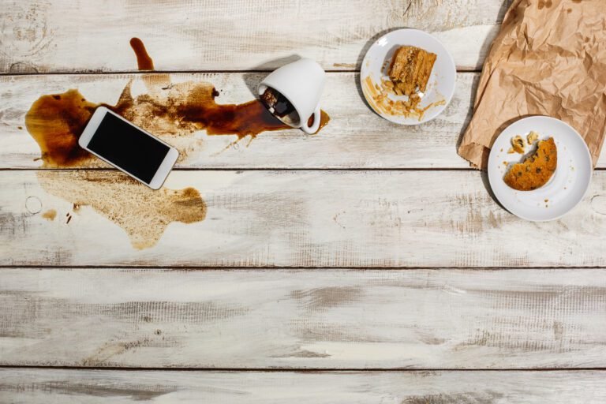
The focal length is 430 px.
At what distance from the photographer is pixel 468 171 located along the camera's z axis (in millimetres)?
932

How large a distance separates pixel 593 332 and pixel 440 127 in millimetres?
560

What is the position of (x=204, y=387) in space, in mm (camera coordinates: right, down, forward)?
(-220, 414, 956)

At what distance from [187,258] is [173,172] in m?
0.19

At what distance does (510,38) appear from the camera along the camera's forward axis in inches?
34.8

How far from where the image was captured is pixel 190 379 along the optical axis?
3.14 ft

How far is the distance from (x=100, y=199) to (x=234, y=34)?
47cm

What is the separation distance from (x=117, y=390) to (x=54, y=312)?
0.23 m

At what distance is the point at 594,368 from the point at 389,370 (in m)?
0.45

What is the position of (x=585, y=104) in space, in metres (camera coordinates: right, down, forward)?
(0.58, -0.20, 0.88)

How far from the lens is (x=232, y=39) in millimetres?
956

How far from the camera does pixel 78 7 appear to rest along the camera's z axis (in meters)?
0.97

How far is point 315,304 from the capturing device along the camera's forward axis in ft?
3.10

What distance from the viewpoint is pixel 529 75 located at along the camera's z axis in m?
0.89

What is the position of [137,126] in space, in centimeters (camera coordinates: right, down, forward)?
(-36, -17, 94)

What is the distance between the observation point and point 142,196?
947 millimetres

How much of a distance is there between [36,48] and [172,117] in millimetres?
352

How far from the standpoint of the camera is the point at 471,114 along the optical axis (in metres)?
0.93
